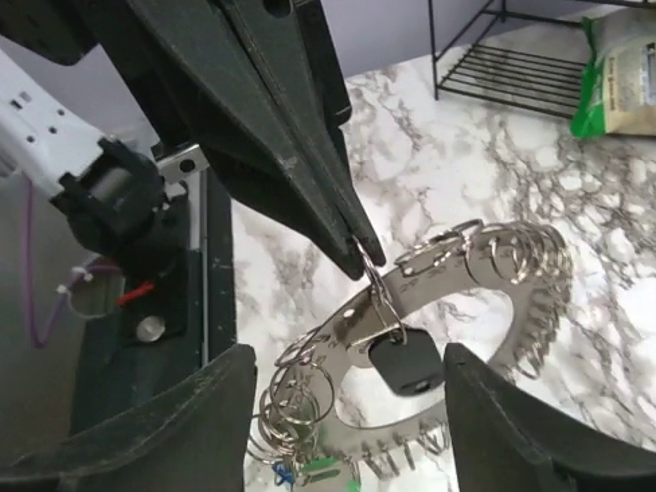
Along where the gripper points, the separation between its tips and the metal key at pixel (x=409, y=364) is 1.1 cm.
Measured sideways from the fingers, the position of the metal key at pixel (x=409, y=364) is 1.9 cm right.
